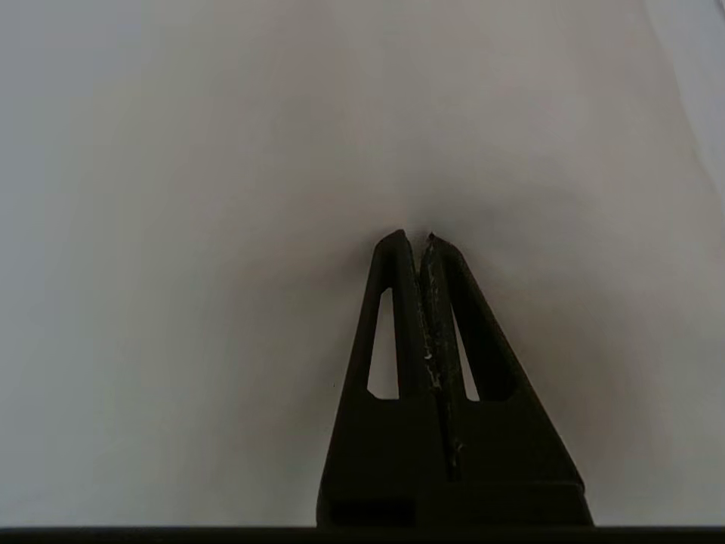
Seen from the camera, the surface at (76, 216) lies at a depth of 15.4 centimetres.
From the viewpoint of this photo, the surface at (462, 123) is 14.6 centimetres away.
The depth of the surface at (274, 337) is 15.8 centimetres.
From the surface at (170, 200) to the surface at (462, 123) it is 9.1 centimetres.
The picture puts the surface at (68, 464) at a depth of 16.8 centimetres.
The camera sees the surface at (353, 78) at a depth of 14.2 centimetres.
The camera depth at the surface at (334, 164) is 14.6 centimetres.
